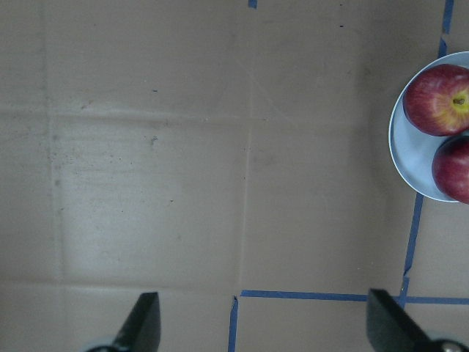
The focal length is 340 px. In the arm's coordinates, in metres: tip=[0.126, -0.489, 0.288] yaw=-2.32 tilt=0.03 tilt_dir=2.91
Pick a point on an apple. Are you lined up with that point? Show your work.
Apple: pixel (435, 102)
Going straight down, the gripper lands at: (243, 192)
Offset right in the image ~ 0.201 m
Offset up in the image ~ 0.105 m
Image right, in the arm's axes = (cos(yaw), sin(yaw)) = (cos(-2.32), sin(-2.32)) = (-0.681, -0.732)
Image up, in the arm's axes = (-sin(yaw), cos(yaw)) = (0.732, -0.681)
Move = offset right * image right + offset up * image up = 0.201 * (-0.681, -0.732) + 0.105 * (0.732, -0.681) = (-0.060, -0.219) m
Goal = tip + move = (0.126, -0.489) + (-0.060, -0.219) = (0.066, -0.708) m
Distance to move = sqrt((-0.060)**2 + (-0.219)**2) = 0.227 m
Lined up (within 0.02 m)? 0.227 >= 0.02, so no
